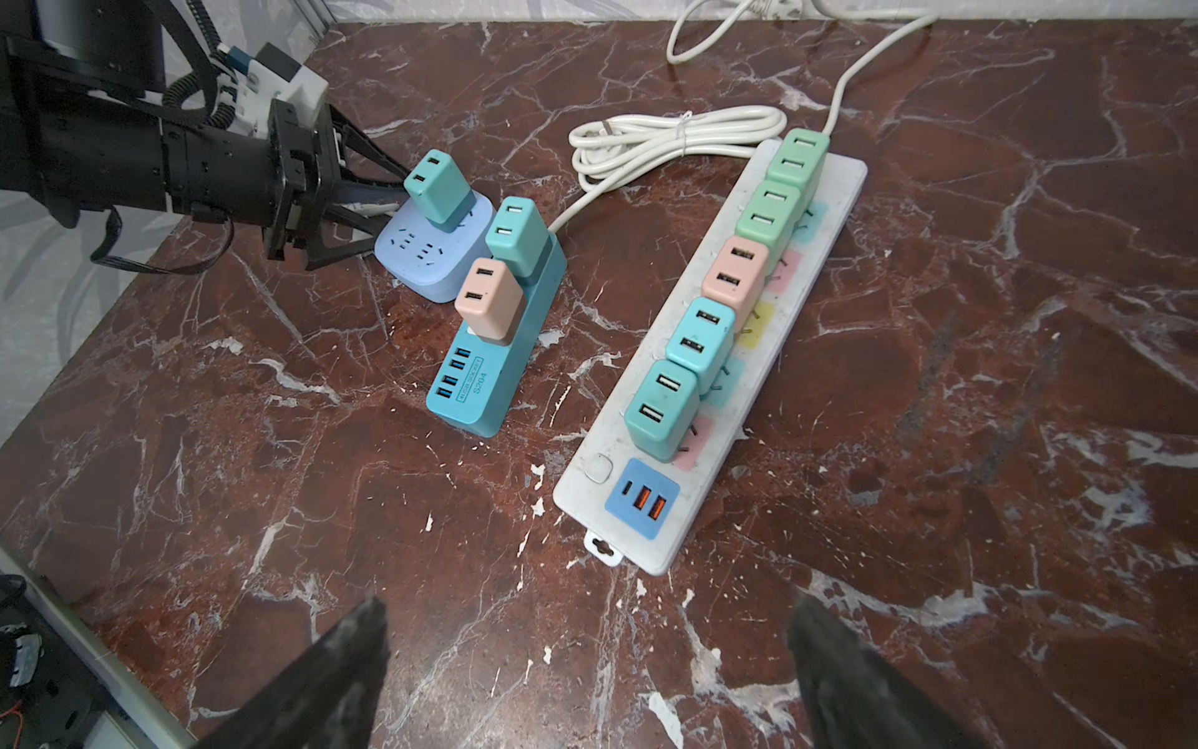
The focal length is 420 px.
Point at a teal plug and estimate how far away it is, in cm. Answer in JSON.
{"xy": [438, 188], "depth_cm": 33.5}
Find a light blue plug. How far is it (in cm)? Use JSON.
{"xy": [701, 341], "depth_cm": 23.0}
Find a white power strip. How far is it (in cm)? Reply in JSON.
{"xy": [596, 466], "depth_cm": 26.1}
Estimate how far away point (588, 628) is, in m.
0.257
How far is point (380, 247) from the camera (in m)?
0.380
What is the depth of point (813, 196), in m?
0.289
